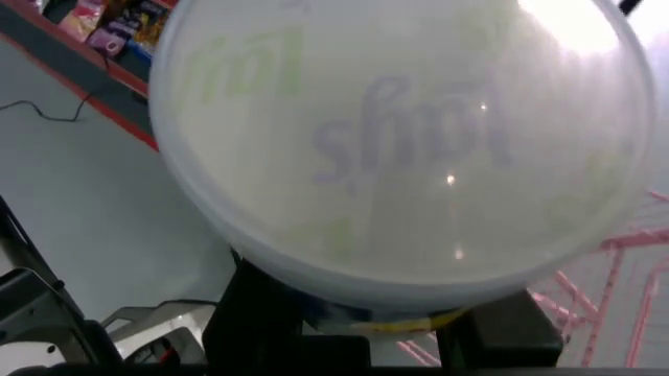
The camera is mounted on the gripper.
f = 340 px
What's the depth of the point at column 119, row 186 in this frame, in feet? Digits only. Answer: 4.3
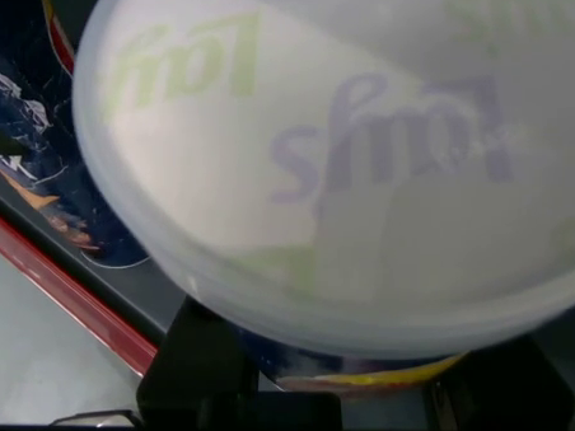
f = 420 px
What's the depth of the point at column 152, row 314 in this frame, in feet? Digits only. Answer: 0.9
